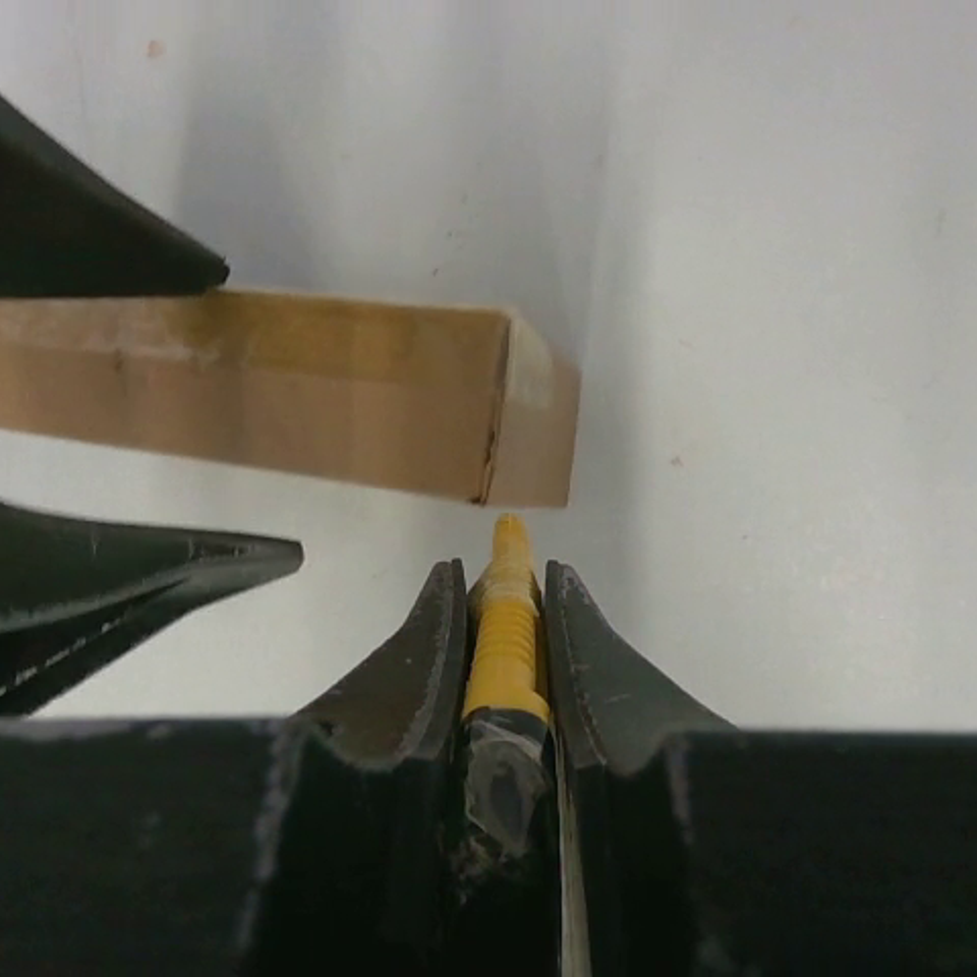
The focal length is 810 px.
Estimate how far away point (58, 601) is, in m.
0.139
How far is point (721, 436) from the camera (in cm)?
28.4
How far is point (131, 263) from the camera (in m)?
0.210
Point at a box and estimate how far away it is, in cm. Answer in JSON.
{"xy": [416, 397], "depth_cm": 21.5}
